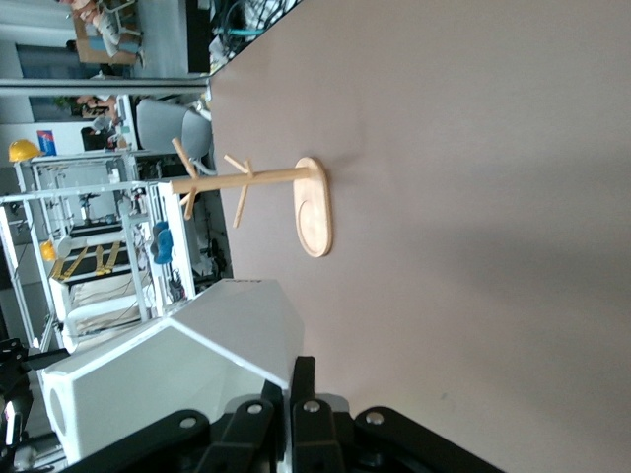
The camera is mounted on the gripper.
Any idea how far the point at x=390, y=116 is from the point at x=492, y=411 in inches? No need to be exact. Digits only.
18

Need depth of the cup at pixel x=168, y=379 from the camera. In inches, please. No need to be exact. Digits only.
7

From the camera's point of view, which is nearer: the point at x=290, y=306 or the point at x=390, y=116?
point at x=290, y=306

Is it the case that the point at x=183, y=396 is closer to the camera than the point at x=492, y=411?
yes

